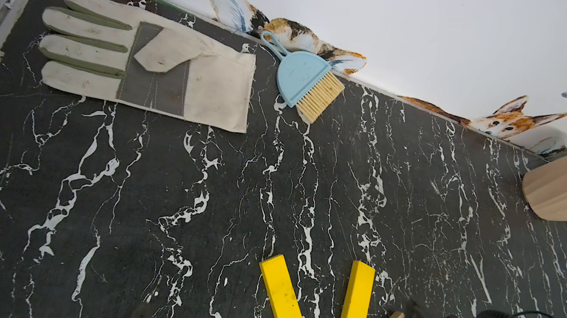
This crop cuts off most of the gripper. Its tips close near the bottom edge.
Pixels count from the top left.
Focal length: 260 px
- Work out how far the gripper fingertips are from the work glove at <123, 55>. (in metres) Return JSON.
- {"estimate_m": 0.353}
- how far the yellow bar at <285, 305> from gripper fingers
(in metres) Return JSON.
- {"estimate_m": 0.230}
